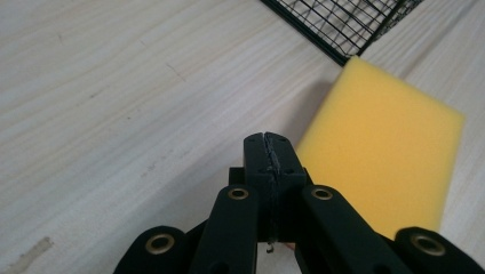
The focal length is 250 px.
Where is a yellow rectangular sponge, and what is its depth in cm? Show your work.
Pixel: (378, 145)
Endpoints: (316, 115), (447, 188)
Span in the image = sqrt((447 - 316)^2 + (188 - 115)^2) = 150 px
Actual span: about 7.3 cm
Depth = focal length * actual span / span in the image = 250 * 7.3 / 150 = 12.2 cm
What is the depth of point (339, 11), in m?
0.20
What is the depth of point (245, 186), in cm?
7.6
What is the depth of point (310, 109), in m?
0.16
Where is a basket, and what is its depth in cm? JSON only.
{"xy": [341, 24], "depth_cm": 19.5}
